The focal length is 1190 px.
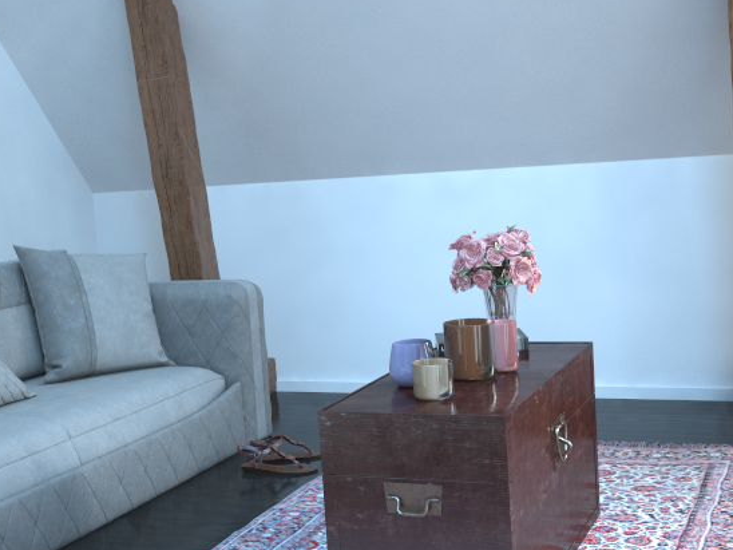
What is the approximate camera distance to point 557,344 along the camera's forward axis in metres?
3.30

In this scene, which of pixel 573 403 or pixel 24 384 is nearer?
pixel 573 403

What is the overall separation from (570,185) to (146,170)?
194 cm

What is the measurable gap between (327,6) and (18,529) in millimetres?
2326

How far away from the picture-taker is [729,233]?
15.1ft

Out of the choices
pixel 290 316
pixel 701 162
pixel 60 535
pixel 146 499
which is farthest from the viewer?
pixel 290 316

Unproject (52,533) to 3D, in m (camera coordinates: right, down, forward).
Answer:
(-0.87, 0.72, 3.24)

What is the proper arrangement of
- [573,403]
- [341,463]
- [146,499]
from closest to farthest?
[341,463], [573,403], [146,499]

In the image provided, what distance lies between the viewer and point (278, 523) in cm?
340

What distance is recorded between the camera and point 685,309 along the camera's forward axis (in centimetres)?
470

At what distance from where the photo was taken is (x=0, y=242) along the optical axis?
16.5 ft

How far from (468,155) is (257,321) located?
1.16 meters

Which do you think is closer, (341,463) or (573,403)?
(341,463)

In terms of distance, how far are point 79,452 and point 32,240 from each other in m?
2.02

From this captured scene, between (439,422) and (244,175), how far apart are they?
298 centimetres

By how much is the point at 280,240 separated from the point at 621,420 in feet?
5.69

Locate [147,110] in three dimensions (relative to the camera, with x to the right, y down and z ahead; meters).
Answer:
(-0.87, -0.66, 4.69)

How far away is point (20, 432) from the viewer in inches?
130

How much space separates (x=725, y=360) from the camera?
4.67m

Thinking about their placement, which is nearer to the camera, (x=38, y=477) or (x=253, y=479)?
(x=38, y=477)

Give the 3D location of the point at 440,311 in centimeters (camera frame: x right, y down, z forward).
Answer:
(31, 15, 507)

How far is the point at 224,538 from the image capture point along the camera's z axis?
331 cm

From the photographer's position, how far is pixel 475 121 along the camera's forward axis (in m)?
4.75
